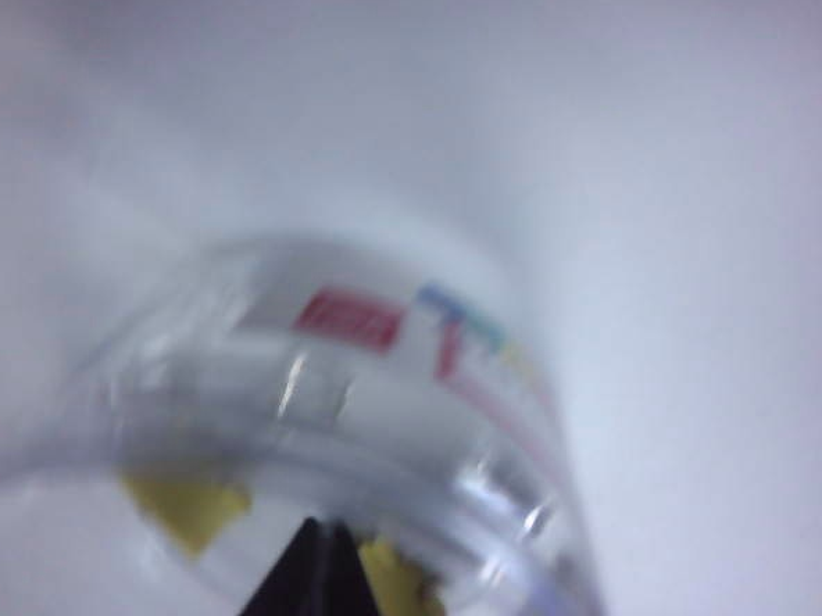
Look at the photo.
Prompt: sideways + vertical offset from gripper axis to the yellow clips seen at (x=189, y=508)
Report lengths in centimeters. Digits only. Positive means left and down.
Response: [+3.3, +2.6]

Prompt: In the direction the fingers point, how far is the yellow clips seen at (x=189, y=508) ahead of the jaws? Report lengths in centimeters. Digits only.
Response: 2.8

